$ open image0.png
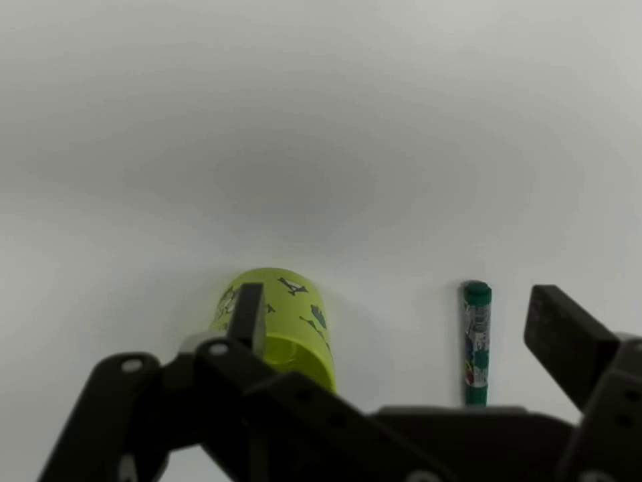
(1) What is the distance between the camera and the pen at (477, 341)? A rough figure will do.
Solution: 38 cm.
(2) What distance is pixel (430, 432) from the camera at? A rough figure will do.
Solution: 9 cm.
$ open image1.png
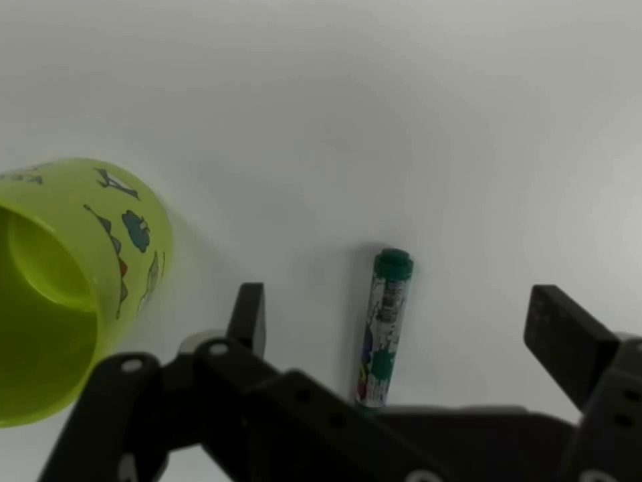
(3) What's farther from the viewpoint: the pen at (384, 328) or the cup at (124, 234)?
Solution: The pen.
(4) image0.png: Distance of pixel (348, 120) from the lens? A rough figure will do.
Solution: 33 cm.
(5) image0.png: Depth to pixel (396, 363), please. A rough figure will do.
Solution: 40 cm.
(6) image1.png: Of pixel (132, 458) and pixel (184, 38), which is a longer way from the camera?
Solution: Pixel (184, 38).
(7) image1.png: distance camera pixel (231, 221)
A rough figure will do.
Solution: 25 cm.
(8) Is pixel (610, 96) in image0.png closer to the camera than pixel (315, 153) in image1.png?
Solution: No.
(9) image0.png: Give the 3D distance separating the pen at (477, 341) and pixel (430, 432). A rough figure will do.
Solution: 31 cm.
